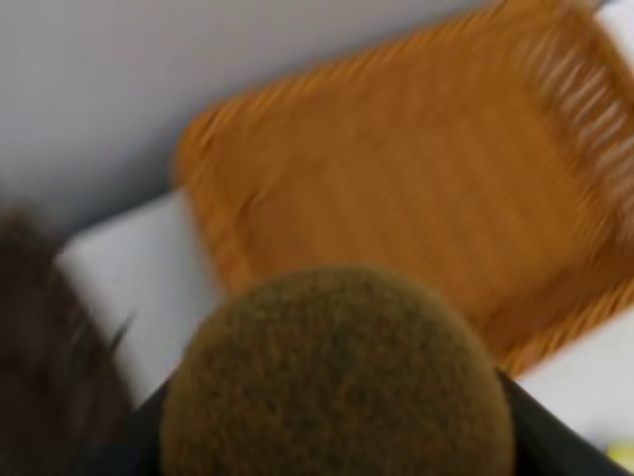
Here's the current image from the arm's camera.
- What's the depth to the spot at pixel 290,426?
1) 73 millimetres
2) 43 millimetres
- 1
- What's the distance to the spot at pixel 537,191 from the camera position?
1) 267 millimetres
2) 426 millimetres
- 2
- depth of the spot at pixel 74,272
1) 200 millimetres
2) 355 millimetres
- 2
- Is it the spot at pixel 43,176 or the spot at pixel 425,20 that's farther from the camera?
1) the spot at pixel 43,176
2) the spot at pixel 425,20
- 2
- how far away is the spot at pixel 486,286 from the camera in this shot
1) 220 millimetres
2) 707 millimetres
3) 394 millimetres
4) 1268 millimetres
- 3
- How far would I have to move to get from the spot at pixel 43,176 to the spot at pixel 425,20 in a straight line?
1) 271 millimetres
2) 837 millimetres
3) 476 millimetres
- 1
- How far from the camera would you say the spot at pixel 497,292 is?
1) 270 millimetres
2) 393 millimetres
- 2
